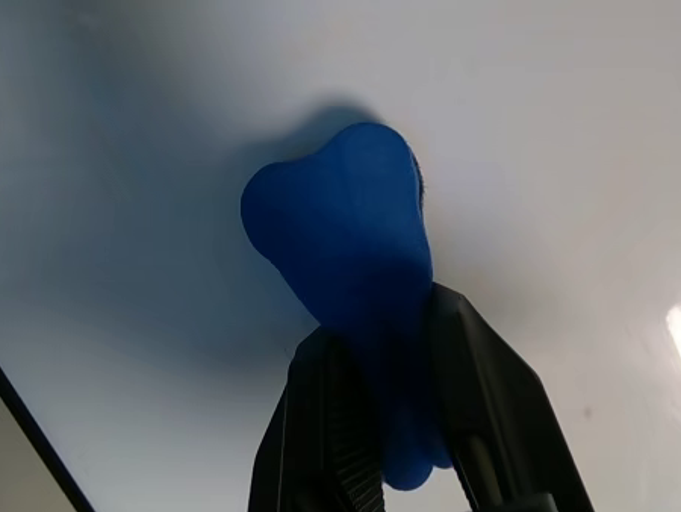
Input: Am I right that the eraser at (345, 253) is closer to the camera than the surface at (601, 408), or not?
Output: yep
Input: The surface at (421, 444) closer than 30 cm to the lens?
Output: yep
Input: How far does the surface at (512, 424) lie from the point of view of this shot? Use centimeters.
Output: about 8.6 cm
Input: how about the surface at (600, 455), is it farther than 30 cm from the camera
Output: nope
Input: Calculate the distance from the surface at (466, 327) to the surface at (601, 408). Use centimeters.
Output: about 7.3 cm
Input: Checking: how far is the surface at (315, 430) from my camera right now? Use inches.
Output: about 3.8 in
